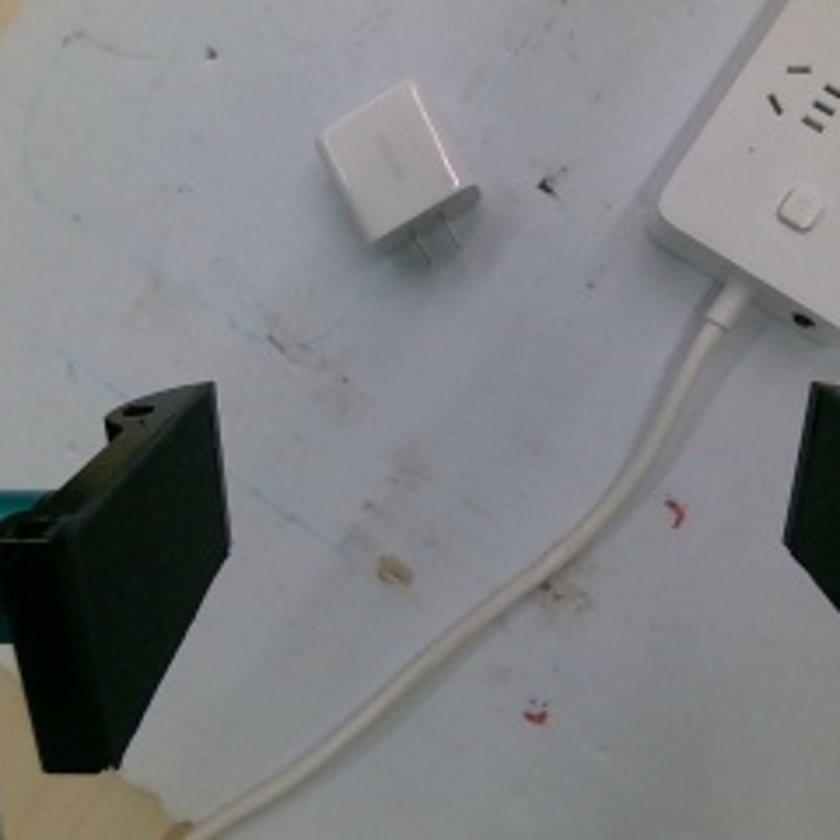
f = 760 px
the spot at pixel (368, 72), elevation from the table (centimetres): 0.0
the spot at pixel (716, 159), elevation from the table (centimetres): 2.9
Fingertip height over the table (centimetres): 18.7
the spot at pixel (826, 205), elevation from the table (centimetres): 2.9
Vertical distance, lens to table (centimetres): 30.1
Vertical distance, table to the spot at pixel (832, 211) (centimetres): 2.9
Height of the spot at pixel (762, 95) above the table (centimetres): 2.8
